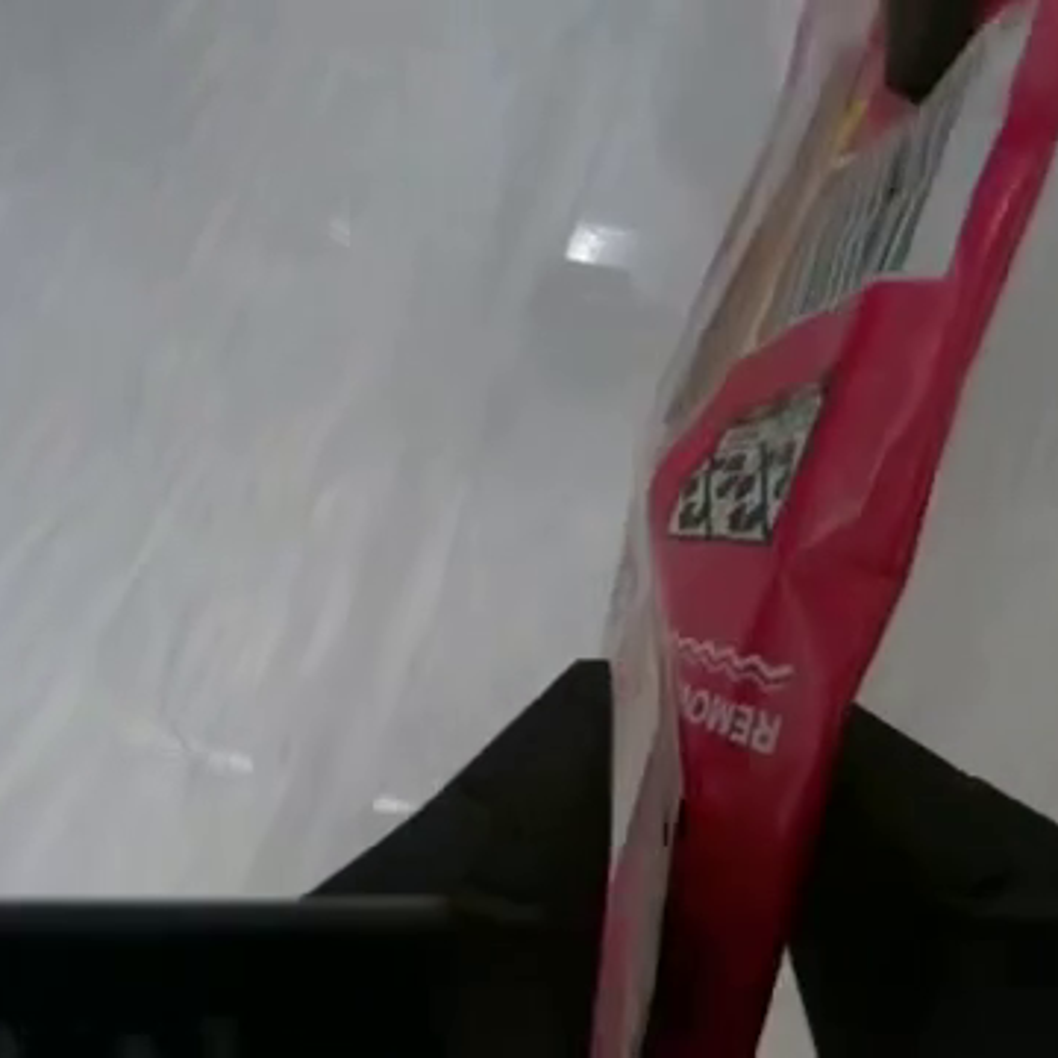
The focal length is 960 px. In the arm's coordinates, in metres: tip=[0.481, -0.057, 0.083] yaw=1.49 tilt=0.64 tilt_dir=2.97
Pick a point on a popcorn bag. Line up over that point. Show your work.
Popcorn bag: at (803, 483)
Spot straight below the gripper: (680, 704)
Offset right in the picture ~ 0.004 m
Offset up in the picture ~ 0.011 m
Picture right, in the arm's axes = (cos(yaw), sin(yaw)) = (cos(1.49), sin(1.49)) = (0.081, 0.997)
Picture up, in the arm's axes = (-sin(yaw), cos(yaw)) = (-0.997, 0.081)
Move = offset right * picture right + offset up * picture up = 0.004 * (0.081, 0.997) + 0.011 * (-0.997, 0.081) = (-0.011, 0.005) m
New position = tip + move = (0.481, -0.057) + (-0.011, 0.005) = (0.470, -0.052) m
Length of the move = sqrt((-0.011)**2 + 0.005**2) = 0.012 m
Lined up before moving (within 0.02 m)? 0.012 < 0.02, so yes
